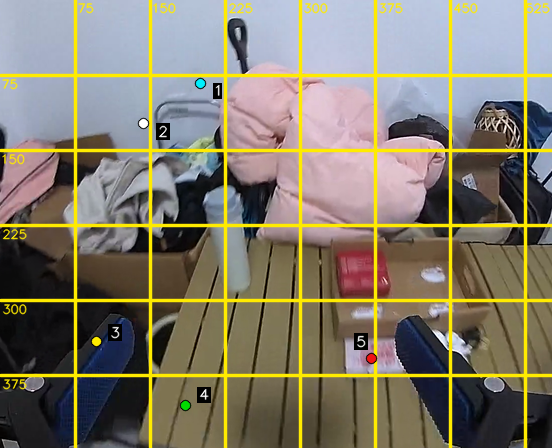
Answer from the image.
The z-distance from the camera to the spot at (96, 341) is 8.4 cm.
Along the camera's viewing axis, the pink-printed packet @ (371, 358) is 48.9 cm out.
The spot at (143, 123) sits 113.1 cm from the camera.
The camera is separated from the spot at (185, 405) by 44.6 cm.
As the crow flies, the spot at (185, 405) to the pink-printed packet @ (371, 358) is 33.1 cm.
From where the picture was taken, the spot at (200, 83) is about 103.9 cm away.
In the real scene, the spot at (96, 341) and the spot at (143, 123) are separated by 123.5 cm, point to point.
